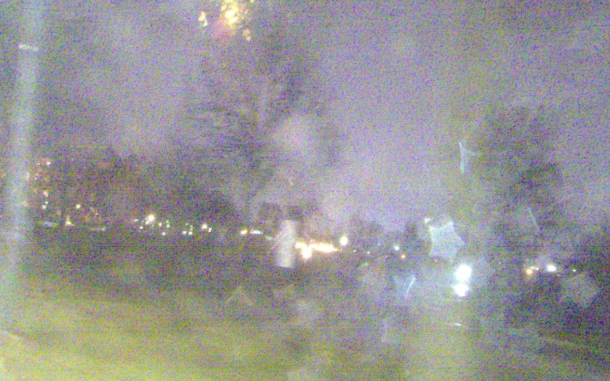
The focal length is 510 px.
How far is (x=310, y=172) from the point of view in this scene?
1639cm

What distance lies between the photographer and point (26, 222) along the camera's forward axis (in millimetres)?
6044

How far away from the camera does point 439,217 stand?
13.2 ft

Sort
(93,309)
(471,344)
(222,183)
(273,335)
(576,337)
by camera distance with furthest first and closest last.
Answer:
(222,183) > (576,337) > (93,309) > (273,335) > (471,344)

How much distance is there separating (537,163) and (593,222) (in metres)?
5.75

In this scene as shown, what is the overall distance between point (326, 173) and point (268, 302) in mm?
6952

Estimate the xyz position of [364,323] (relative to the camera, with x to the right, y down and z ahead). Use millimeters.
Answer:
(1187, 2530, 9946)

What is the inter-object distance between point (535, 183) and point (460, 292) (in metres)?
29.1

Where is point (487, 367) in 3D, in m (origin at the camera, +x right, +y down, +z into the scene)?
(2.55, 2.38, 6.95)

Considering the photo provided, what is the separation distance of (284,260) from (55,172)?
1235 cm

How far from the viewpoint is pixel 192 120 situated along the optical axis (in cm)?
1692

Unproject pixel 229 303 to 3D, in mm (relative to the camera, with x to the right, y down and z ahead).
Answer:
(-1637, 2350, 10942)

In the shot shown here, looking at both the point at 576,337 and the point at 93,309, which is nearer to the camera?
the point at 93,309

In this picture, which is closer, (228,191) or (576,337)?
(576,337)

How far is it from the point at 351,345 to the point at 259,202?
10.8 metres

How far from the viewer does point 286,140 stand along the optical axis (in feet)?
59.3

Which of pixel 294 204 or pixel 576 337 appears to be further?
pixel 294 204

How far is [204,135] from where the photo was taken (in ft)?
49.8

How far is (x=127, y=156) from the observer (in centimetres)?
5599

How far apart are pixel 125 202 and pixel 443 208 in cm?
5441

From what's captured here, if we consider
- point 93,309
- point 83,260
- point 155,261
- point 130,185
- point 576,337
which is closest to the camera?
point 93,309

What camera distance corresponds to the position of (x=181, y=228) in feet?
162

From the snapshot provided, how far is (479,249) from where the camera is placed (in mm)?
3878
